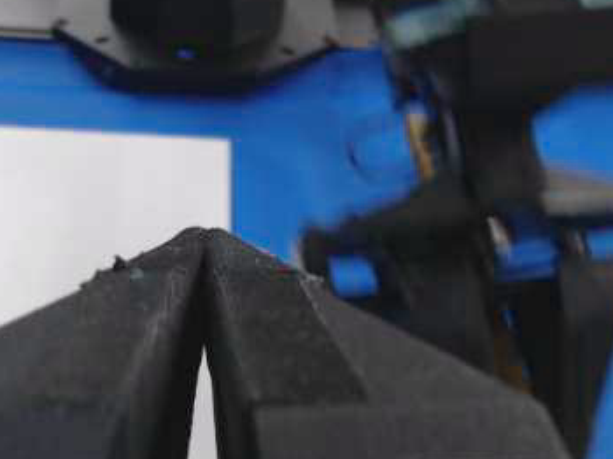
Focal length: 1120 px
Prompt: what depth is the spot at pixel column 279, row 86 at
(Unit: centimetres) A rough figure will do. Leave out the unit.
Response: 75

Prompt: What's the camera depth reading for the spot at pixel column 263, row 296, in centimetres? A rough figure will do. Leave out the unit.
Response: 13

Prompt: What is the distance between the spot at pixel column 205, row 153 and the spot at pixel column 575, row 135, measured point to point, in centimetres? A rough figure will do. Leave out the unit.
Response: 24

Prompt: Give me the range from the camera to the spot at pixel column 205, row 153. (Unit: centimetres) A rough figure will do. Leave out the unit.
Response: 67

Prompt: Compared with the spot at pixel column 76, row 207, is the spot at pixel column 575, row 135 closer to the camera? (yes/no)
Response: no

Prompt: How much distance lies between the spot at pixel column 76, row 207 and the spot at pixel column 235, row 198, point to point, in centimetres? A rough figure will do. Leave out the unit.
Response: 9

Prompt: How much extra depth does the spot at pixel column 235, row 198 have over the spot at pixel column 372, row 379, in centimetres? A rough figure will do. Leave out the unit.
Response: 54

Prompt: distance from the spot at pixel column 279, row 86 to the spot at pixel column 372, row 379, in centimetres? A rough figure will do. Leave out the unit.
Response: 66

